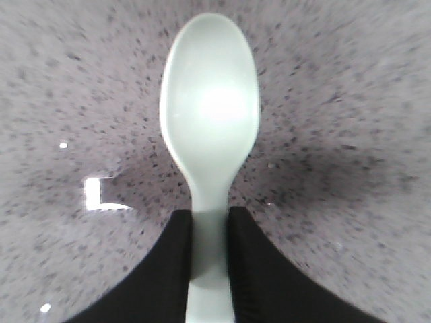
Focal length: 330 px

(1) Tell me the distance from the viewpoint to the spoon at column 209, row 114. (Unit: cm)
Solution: 11.6 centimetres
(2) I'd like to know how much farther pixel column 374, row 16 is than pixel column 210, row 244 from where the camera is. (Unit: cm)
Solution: 3.2 centimetres
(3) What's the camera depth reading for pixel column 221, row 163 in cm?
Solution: 11.7 centimetres
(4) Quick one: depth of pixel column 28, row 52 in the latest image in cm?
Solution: 14.7 centimetres
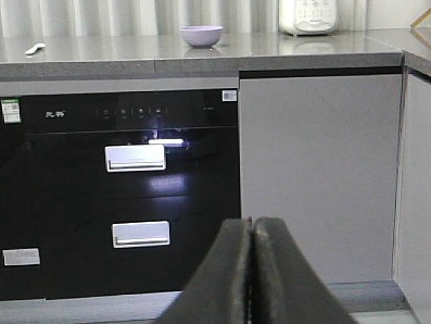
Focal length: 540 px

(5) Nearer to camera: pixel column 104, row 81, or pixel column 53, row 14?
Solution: pixel column 104, row 81
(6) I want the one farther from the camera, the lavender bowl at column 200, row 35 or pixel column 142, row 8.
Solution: pixel column 142, row 8
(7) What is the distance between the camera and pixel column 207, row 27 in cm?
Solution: 167.2 centimetres
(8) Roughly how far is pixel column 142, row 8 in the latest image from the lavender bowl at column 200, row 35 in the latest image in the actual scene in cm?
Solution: 53.6 centimetres
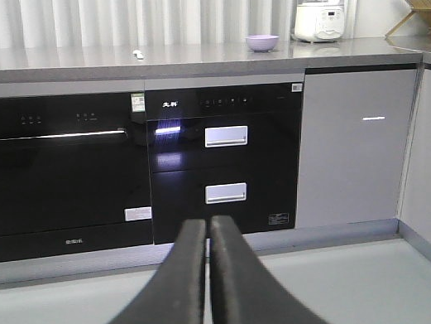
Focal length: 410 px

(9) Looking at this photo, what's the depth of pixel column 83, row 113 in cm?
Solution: 136.4 centimetres
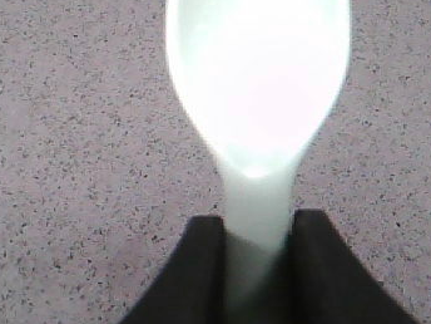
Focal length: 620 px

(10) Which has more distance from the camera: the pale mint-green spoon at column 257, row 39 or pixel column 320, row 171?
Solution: pixel column 320, row 171
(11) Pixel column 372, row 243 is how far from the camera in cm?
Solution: 37.9 centimetres
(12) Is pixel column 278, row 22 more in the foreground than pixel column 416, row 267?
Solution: yes
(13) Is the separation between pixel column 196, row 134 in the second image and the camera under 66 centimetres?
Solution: no
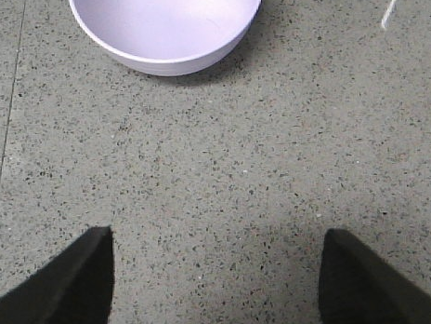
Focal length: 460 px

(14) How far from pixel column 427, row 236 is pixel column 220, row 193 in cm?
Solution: 14.1 centimetres
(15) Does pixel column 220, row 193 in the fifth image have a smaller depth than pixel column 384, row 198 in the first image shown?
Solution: no
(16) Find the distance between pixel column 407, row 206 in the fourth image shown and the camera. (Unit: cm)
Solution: 38.7 centimetres
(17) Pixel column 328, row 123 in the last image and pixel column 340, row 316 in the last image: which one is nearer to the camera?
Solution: pixel column 340, row 316 in the last image
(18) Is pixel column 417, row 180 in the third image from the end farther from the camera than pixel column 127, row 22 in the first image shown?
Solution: yes
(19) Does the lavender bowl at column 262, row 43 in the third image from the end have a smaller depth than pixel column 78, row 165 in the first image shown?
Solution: no
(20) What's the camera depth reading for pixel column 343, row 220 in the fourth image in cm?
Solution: 38.3 centimetres
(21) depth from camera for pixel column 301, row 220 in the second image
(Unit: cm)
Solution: 159.9 centimetres
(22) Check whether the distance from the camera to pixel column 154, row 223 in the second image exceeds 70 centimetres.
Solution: yes
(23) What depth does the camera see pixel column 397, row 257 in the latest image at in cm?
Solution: 30.4 centimetres
